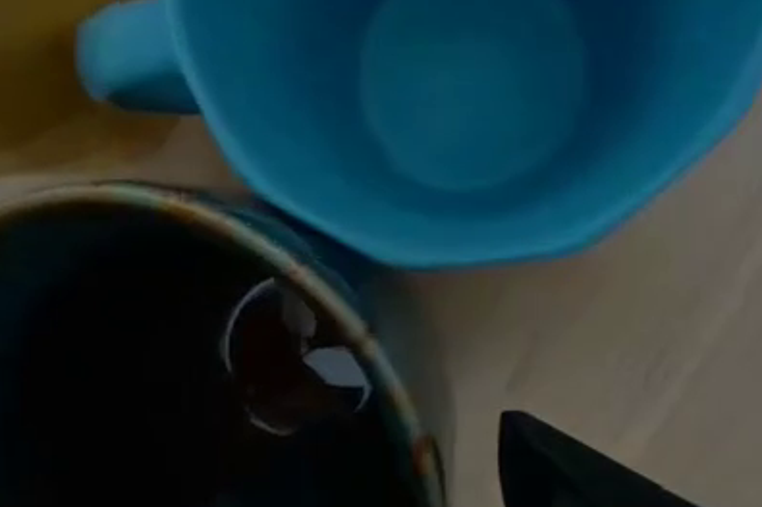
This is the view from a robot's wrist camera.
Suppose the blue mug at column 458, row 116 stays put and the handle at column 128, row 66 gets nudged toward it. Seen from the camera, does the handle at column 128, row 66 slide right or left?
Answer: Right
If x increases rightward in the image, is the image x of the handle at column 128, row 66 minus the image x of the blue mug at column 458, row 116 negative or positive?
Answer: Negative
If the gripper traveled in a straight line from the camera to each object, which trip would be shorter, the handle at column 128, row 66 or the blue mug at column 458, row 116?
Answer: The handle
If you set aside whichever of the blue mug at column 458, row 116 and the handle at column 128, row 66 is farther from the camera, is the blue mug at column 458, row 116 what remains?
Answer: No
